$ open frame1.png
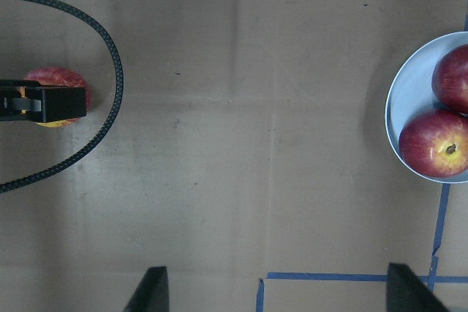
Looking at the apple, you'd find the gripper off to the left in this shot.
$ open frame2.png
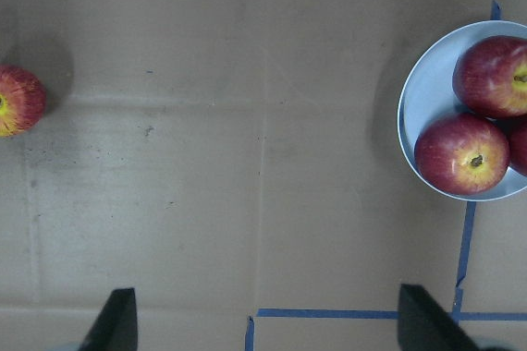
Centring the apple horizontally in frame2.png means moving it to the right.
